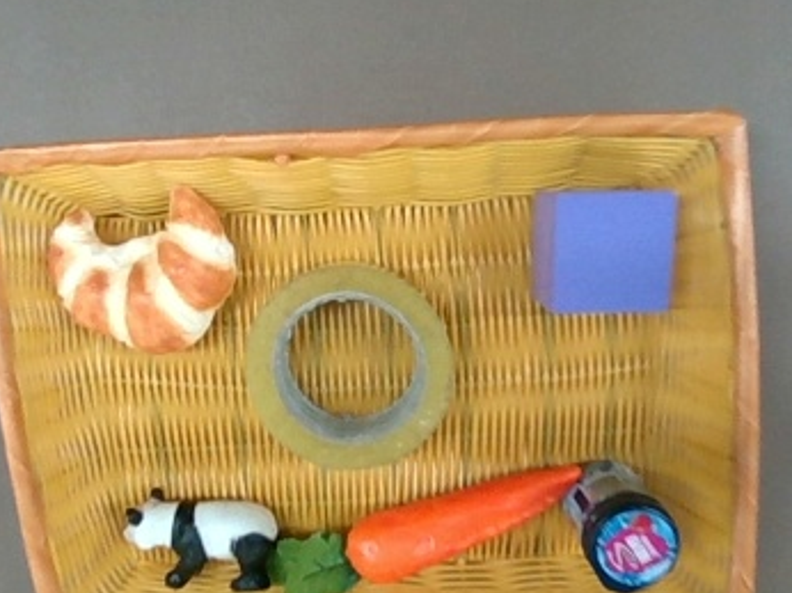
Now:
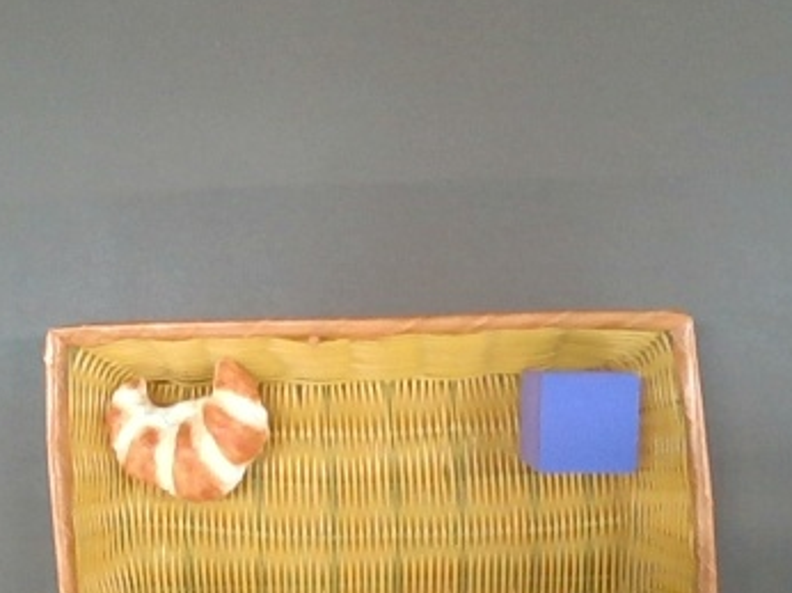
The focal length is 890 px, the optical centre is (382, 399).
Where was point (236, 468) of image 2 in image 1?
[201, 314]
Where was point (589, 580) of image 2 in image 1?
[610, 434]
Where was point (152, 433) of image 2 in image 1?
[100, 276]
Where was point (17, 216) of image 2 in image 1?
out of view
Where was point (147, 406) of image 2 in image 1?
[94, 244]
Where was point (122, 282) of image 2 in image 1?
[58, 96]
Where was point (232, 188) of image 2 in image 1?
out of view
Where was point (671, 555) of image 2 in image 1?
[707, 406]
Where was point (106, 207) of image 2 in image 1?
[31, 2]
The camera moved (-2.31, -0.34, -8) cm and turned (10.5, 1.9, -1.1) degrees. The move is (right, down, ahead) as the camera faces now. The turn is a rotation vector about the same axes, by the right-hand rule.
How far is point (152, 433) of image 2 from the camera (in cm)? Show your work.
In image 1: (100, 276)
Lens distortion: small
With the camera's turn undone = (100, 276) rotated by (-10.5, -1.9, 1.1) degrees = (71, 434)
Shift in x = 71 − 152 = -81 px
Pixels from centre = 71 − 382 = -311 px
Depth = (focal length × move right − pixels from centre × move ahead) / shift = (890 × (-2.31) − (-311) × (-8)) / (-81) = (-2055.9 − 2488) / (-81) = -4543.9 / (-81) = 56.1 cm
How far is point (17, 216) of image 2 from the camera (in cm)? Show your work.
In image 1: out of view, so can't triangulate
Depth by eye ≈ 59.4 cm
